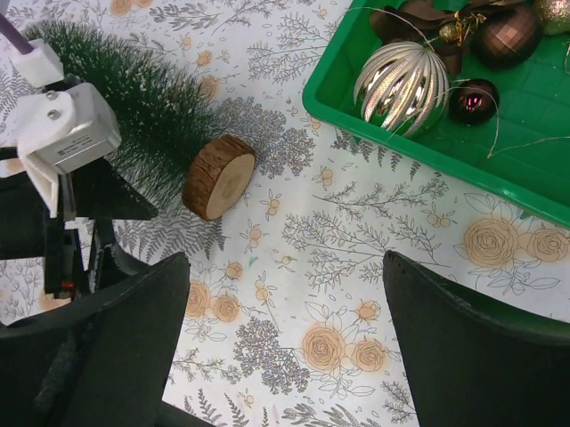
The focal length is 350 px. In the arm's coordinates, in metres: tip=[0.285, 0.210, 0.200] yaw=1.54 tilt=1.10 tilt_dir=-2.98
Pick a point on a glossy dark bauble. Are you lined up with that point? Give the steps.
Glossy dark bauble: at (472, 106)
Going straight down, the gripper lands at: (359, 275)
Offset right in the image ≈ 0.102 m
Offset up in the image ≈ 0.131 m
Image right, in the arm's axes = (cos(yaw), sin(yaw)) = (cos(1.54), sin(1.54)) = (0.031, 1.000)
Image up, in the arm's axes = (-sin(yaw), cos(yaw)) = (-1.000, 0.031)
Move = offset right × image right + offset up × image up = 0.102 × (0.031, 1.000) + 0.131 × (-1.000, 0.031) = (-0.128, 0.106) m
Target = tip + move = (0.285, 0.210) + (-0.128, 0.106) = (0.157, 0.316) m
Length of the move = √((-0.128)² + 0.106²) = 0.166 m
Lined up (within 0.02 m)? 0.166 ≥ 0.02, so no
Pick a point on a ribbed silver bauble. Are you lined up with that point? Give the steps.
Ribbed silver bauble: at (403, 84)
Going straight down, the gripper lands at: (359, 275)
Offset right in the image ≈ 0.052 m
Offset up in the image ≈ 0.136 m
Image right, in the arm's axes = (cos(yaw), sin(yaw)) = (cos(1.54), sin(1.54)) = (0.031, 1.000)
Image up, in the arm's axes = (-sin(yaw), cos(yaw)) = (-1.000, 0.031)
Move = offset right × image right + offset up × image up = 0.052 × (0.031, 1.000) + 0.136 × (-1.000, 0.031) = (-0.134, 0.056) m
Target = tip + move = (0.285, 0.210) + (-0.134, 0.056) = (0.151, 0.266) m
Length of the move = √((-0.134)² + 0.056²) = 0.145 m
Lined up (within 0.02 m)? 0.145 ≥ 0.02, so no
